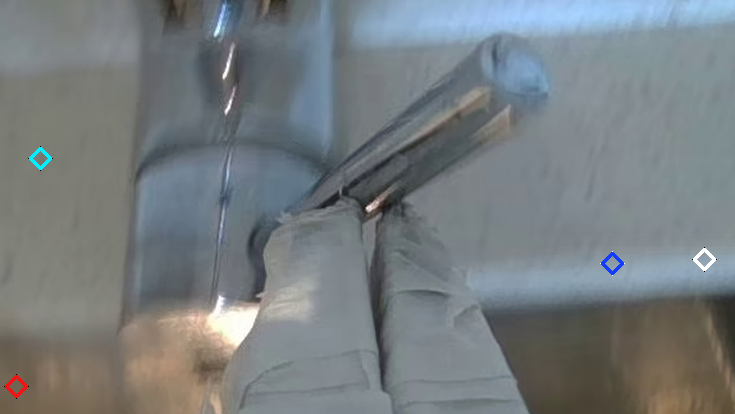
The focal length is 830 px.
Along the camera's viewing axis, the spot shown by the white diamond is 25 cm out.
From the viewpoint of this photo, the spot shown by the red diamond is 26 cm away.
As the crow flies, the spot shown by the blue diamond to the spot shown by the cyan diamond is 18 cm.
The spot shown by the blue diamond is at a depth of 25 cm.
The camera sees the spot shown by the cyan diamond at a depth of 27 cm.
